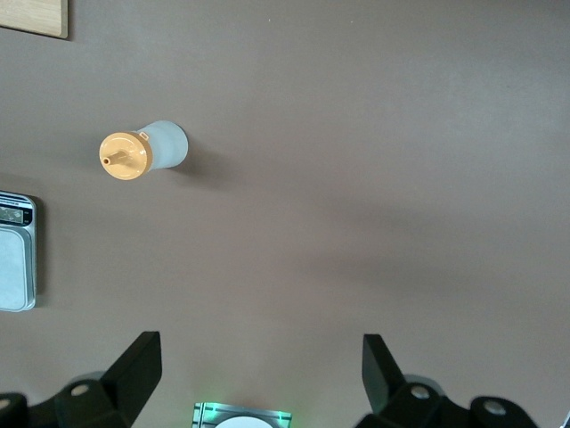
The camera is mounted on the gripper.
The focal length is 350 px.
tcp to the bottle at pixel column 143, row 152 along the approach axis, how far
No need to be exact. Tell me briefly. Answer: Close to 23 cm.
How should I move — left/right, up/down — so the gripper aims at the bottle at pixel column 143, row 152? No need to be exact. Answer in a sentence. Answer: Shift 15 cm to the left and 10 cm up.
